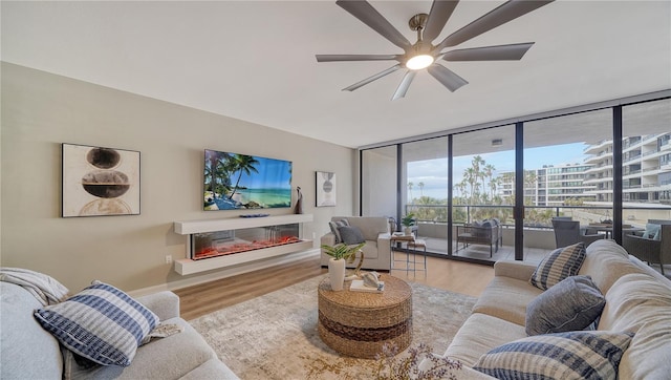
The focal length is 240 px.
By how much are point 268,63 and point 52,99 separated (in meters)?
2.26

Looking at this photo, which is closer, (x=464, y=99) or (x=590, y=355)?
(x=590, y=355)

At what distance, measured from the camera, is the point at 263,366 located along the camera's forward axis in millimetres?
1807

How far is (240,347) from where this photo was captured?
203cm

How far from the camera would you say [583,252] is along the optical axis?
1981 millimetres

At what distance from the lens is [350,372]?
1.74 m

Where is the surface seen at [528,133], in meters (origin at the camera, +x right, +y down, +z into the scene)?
(3.19, -0.93, 4.03)

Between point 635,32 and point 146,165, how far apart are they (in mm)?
4882

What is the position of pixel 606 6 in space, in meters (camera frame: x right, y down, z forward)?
(1.81, -1.22, 1.63)

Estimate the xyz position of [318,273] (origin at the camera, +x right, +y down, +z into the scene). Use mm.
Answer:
(-276, 1332, 3900)

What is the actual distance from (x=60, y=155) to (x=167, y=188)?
991mm

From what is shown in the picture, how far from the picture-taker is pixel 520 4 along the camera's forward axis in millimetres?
1246

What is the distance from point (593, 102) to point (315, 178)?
176 inches

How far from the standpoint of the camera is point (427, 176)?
5191mm

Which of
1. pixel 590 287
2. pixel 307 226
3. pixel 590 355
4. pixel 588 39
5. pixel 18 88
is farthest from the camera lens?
pixel 307 226

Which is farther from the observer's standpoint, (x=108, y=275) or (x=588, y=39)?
(x=108, y=275)

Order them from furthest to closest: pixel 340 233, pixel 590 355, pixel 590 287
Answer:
pixel 340 233
pixel 590 287
pixel 590 355

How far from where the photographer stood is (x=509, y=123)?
4.01 meters

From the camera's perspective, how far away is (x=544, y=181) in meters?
3.86

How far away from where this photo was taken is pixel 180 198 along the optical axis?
334 cm

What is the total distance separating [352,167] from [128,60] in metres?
4.67

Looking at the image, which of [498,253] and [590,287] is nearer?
[590,287]

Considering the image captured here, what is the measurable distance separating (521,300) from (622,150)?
3091 millimetres
